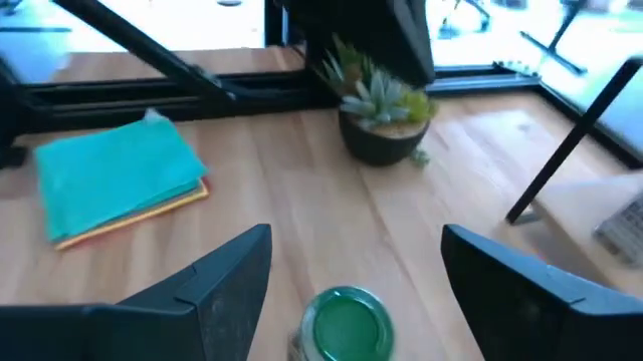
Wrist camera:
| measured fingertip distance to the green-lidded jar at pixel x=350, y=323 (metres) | 0.07 |
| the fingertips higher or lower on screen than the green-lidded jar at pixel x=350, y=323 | higher |
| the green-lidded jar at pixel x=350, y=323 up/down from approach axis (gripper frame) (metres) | down by 0.06 |
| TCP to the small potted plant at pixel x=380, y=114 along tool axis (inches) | 9 |
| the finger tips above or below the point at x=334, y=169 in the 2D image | below |
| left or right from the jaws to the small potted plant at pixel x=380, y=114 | right |
